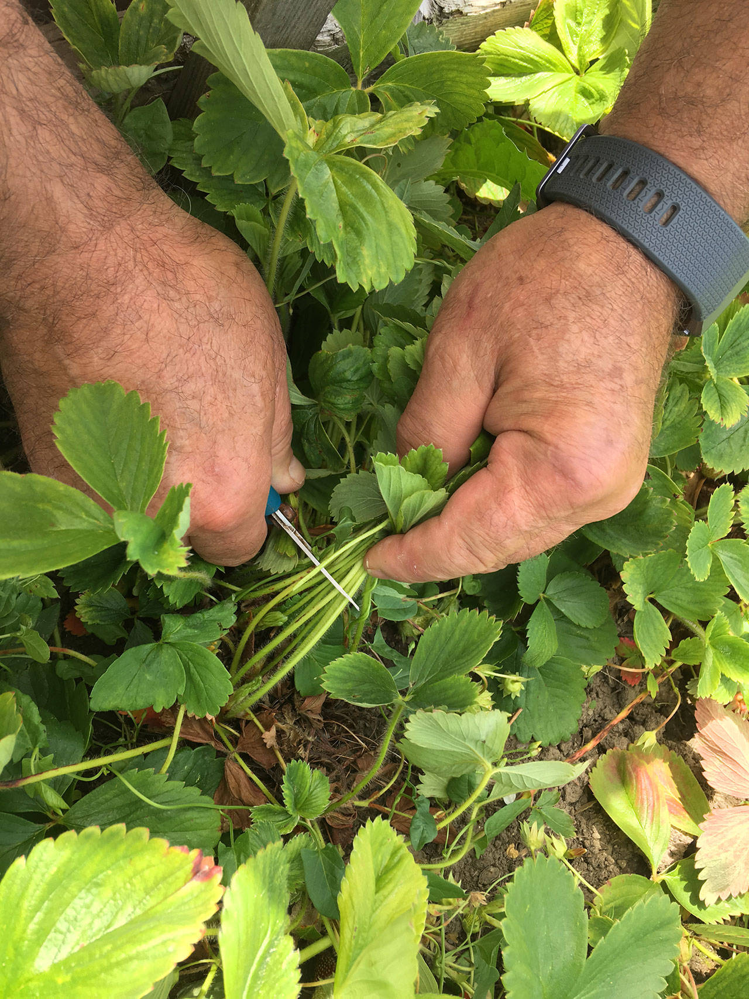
**Question:** camera to the pale green leaf at pixel (354,216) distance pls
(in cm) Reply in plain English.
**Answer:** Looks like 22.2 cm.

**Question:** how far between the pale green leaf at pixel (354,216) and the red-tinged leaf at pixel (633,800)
(in cm) Reply in plain English.
**Answer:** It comes to 23.6 cm.

